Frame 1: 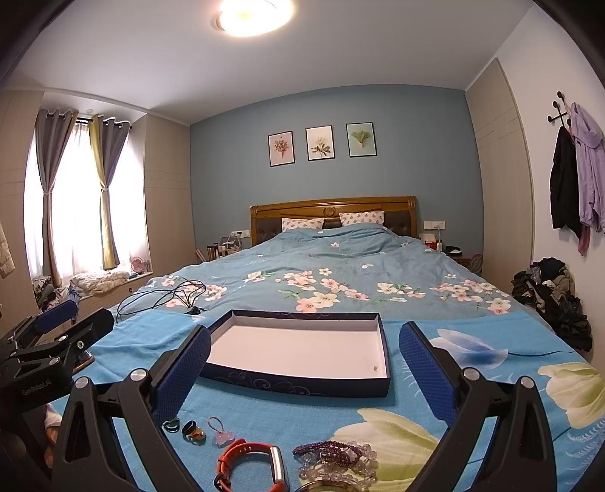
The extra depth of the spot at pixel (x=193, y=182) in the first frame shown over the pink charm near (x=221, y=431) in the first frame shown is 258 cm.
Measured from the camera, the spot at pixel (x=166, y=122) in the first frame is 216 cm away.
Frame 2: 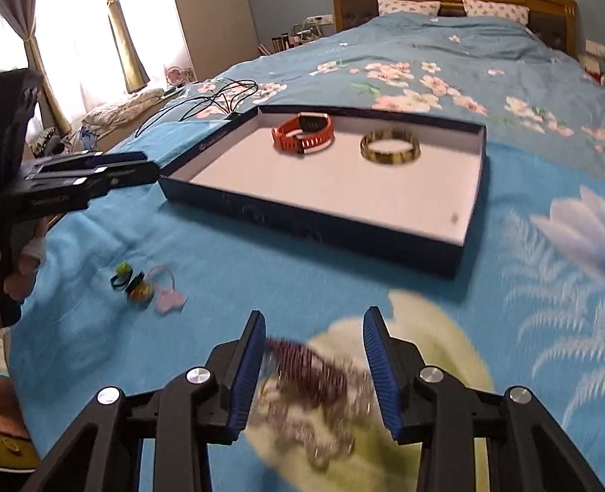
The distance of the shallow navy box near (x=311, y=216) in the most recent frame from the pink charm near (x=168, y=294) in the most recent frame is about 12 cm.
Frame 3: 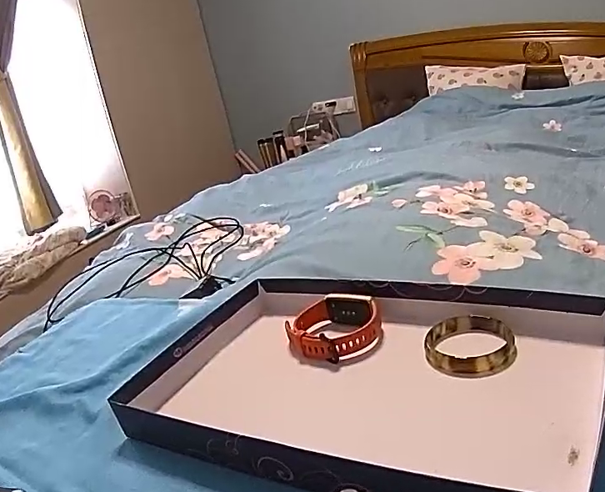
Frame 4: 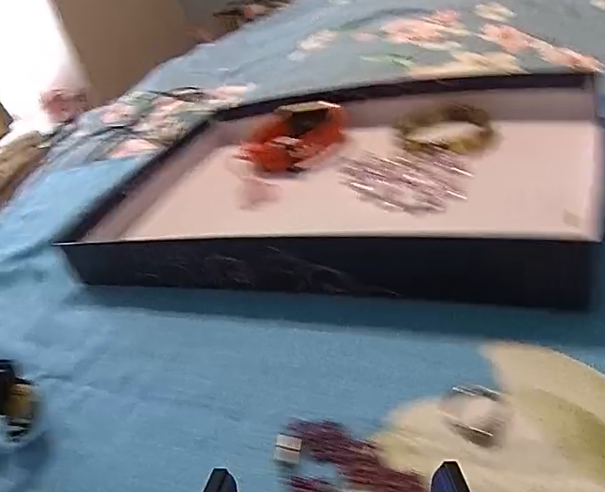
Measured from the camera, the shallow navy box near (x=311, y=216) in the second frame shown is 20 cm away.
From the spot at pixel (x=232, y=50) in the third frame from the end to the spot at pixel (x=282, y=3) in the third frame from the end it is 64 cm.
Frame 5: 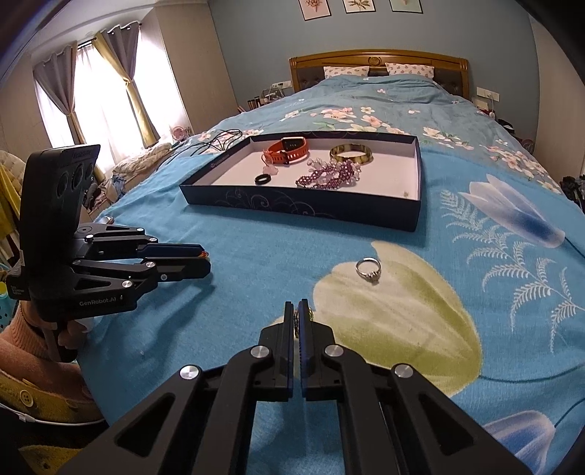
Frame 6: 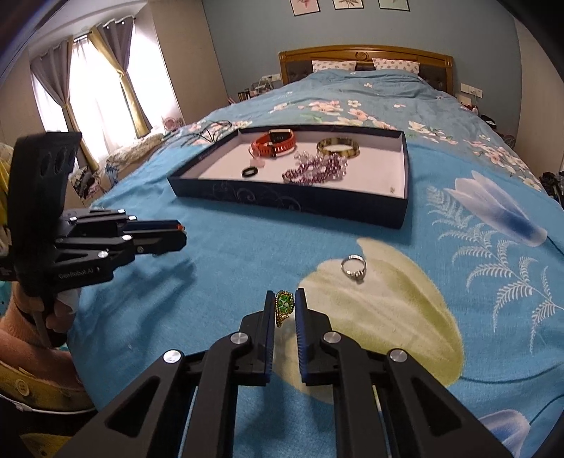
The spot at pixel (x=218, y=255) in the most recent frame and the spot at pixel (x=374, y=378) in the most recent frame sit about 16 cm from each other.
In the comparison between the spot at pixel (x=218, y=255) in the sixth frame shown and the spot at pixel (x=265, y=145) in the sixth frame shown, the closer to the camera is the spot at pixel (x=218, y=255) in the sixth frame shown.
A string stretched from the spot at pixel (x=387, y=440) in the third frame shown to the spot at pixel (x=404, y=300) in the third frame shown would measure 14 cm.
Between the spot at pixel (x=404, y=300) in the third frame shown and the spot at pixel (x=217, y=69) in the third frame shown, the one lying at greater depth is the spot at pixel (x=217, y=69) in the third frame shown.
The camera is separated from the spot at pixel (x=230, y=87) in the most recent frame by 230 cm.
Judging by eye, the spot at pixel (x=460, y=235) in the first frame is 211 cm from the camera.
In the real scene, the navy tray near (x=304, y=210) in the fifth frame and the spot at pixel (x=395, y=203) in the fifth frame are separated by 9 cm, point to point.
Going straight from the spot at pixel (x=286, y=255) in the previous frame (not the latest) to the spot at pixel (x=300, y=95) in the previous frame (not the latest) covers 173 cm.
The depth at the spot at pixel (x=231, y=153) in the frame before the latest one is 35 cm.
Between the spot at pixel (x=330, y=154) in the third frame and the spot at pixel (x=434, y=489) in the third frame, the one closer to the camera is the spot at pixel (x=434, y=489) in the third frame.
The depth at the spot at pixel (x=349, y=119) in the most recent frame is 54 cm.
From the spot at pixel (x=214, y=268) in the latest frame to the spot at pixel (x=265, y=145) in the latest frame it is 21 cm.
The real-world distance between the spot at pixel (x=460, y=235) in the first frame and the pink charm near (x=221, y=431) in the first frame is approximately 267 cm.
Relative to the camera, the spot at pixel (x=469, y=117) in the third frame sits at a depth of 180 cm.
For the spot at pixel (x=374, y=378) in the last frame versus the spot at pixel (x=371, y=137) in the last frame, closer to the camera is the spot at pixel (x=374, y=378) in the last frame.
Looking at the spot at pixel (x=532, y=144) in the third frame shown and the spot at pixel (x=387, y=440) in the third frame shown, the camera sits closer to the spot at pixel (x=387, y=440) in the third frame shown.
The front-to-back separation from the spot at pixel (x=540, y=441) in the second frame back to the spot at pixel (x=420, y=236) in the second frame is 12 cm.
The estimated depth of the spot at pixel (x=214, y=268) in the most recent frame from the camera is 18 cm.
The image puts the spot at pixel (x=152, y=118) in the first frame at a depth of 193 cm.
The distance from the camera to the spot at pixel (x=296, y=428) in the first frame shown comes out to 20 cm.
